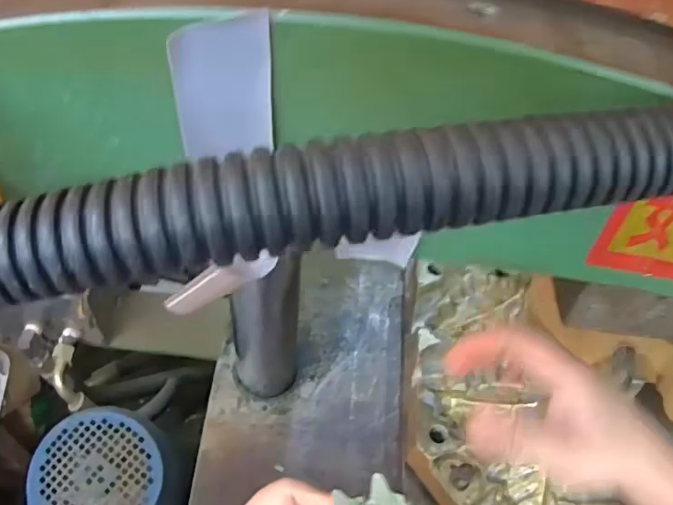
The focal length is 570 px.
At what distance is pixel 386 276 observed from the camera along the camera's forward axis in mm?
552

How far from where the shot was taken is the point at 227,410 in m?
0.436

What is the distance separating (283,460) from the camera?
0.410m

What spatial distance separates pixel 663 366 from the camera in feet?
0.548

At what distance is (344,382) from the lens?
18.28 inches

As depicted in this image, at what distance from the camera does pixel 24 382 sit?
2.926 ft

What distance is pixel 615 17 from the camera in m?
0.110
